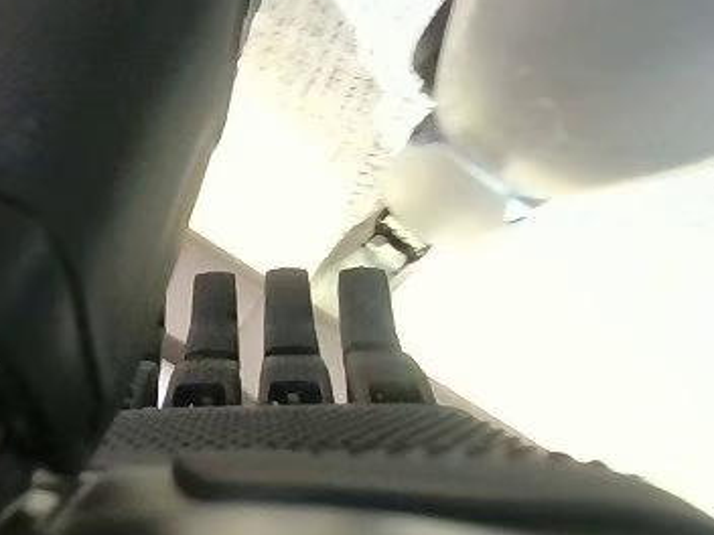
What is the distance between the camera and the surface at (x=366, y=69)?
Roughly 67.0cm.

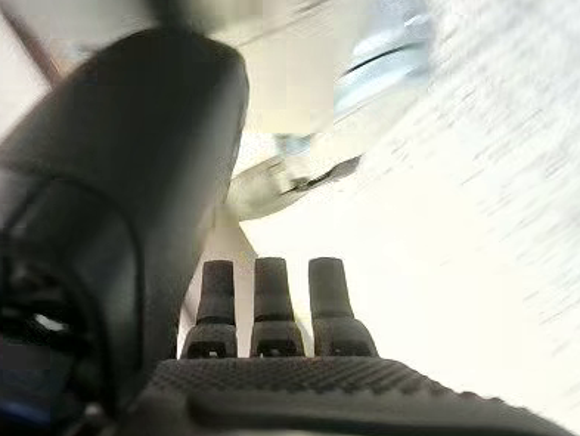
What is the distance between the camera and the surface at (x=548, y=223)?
Roughly 66.1cm.

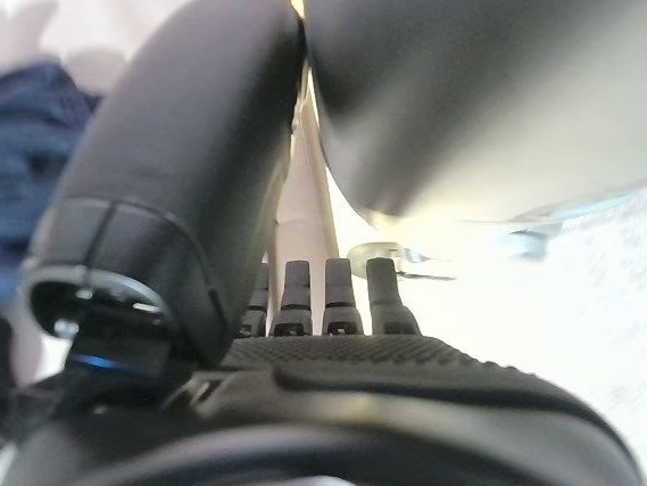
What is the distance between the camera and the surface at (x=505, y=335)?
Roughly 59.3cm.

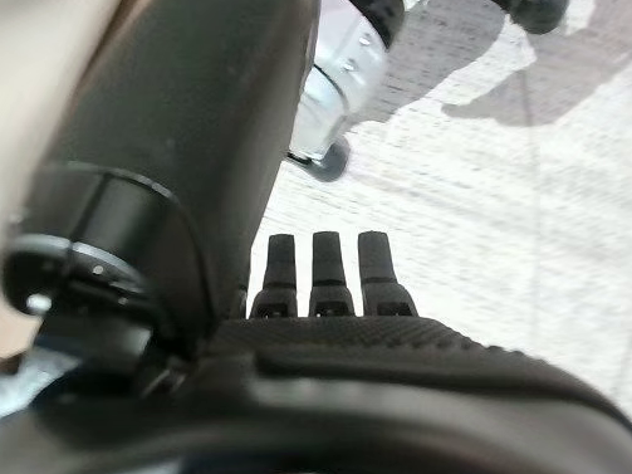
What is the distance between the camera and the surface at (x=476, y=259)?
Roughly 60.2cm.

